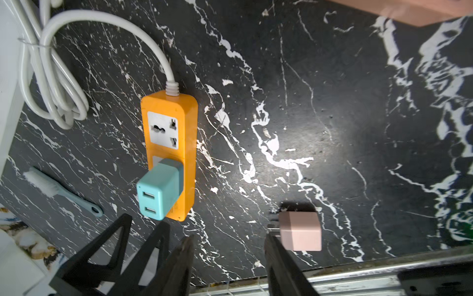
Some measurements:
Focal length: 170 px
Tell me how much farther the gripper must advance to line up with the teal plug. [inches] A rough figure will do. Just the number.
2
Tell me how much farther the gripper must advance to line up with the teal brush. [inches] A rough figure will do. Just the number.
8
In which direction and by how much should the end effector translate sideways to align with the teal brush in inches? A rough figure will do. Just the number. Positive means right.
-14
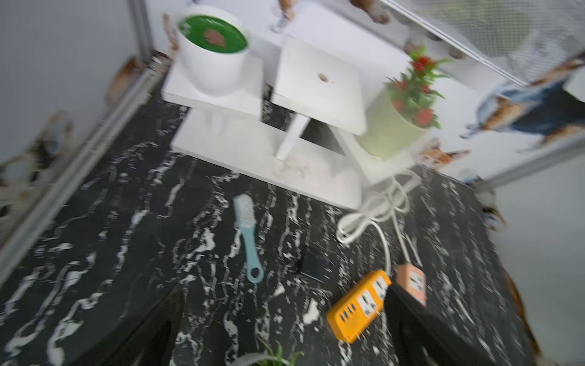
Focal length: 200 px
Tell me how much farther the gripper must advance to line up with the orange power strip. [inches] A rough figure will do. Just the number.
7
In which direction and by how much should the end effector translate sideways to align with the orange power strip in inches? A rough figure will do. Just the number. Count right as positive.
5
